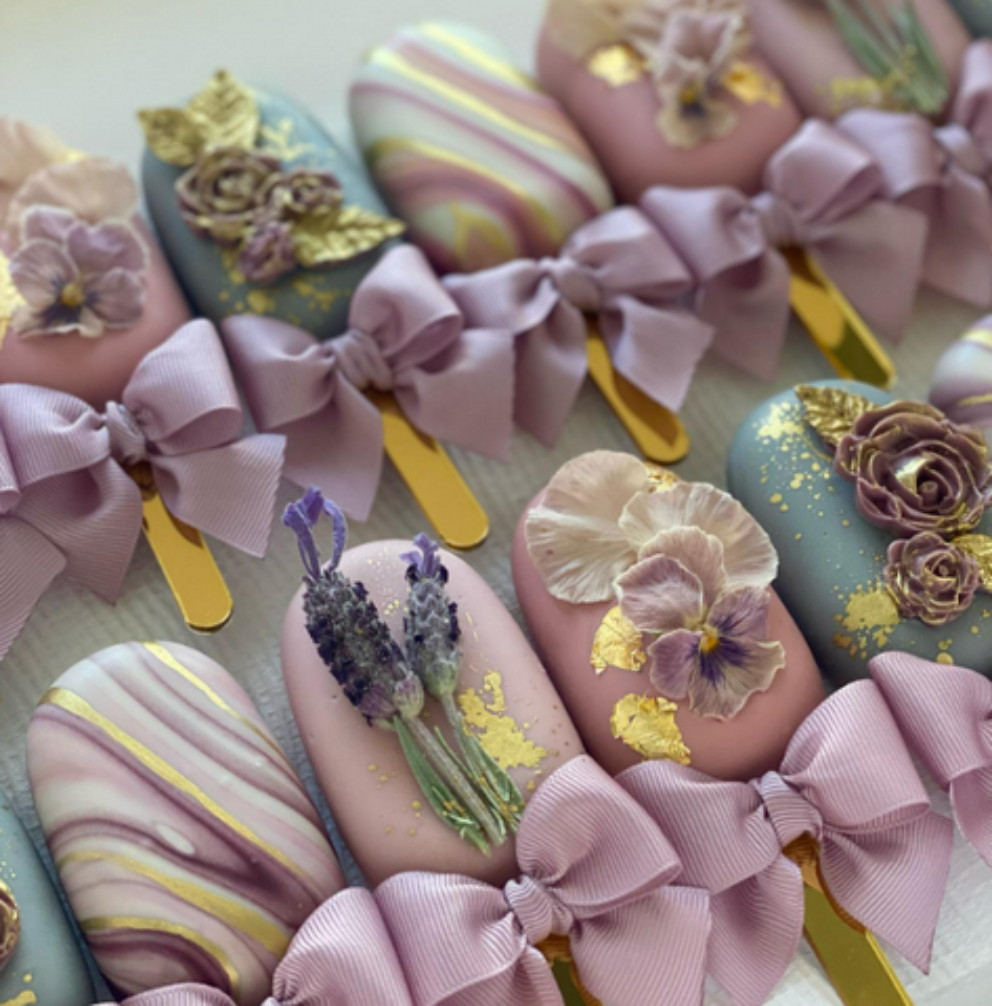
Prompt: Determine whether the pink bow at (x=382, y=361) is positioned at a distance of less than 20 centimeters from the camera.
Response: no

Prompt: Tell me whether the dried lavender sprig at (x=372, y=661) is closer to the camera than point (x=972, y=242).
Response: yes

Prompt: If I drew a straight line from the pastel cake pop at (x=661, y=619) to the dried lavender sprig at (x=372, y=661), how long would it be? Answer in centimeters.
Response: 4.8 centimeters

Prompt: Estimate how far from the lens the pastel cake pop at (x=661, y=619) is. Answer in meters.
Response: 0.303 meters

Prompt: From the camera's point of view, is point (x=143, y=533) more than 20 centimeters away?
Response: yes

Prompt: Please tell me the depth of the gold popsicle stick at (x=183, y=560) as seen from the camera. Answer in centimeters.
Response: 33.1 centimeters

